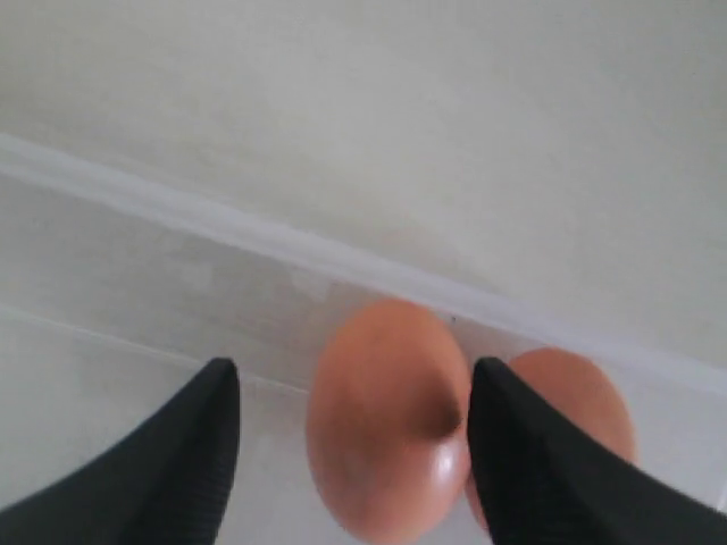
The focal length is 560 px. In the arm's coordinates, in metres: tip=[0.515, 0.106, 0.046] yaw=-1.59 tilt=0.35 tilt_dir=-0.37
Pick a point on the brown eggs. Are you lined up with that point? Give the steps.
Brown eggs: pixel (381, 432)
Spot straight below the gripper: (356, 391)
Offset right in the picture: about 0.005 m
Offset up in the picture: about -0.008 m
Picture right, in the arm's axes = (cos(yaw), sin(yaw)) = (cos(-1.59), sin(-1.59)) = (-0.019, -1.000)
Picture up, in the arm's axes = (-sin(yaw), cos(yaw)) = (1.000, -0.019)
Move = offset right * picture right + offset up * picture up = 0.005 * (-0.019, -1.000) + (-0.008) * (1.000, -0.019) = (-0.008, -0.005) m
Target = tip + move = (0.515, 0.106) + (-0.008, -0.005) = (0.507, 0.101) m
Distance to move = sqrt((-0.008)^2 + (-0.005)^2) = 0.009 m
Lined up (within 0.02 m)? 0.009 < 0.02, so yes
